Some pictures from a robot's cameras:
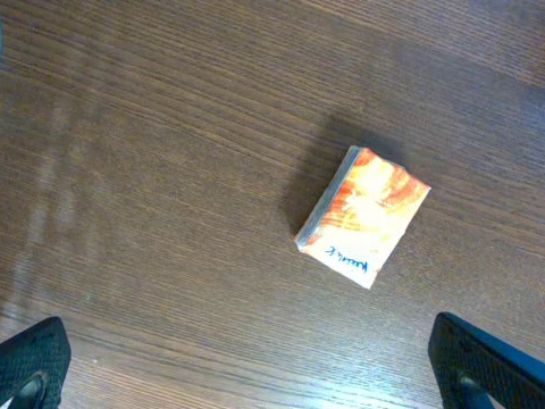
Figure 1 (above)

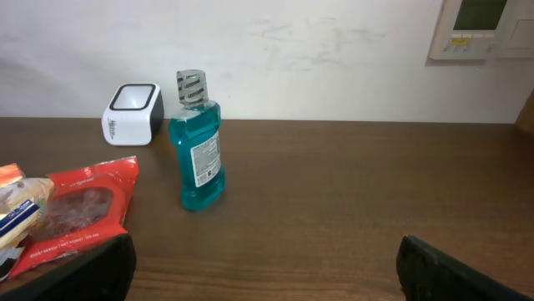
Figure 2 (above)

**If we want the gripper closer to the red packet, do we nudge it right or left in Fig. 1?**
right

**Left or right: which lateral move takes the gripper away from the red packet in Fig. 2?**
right

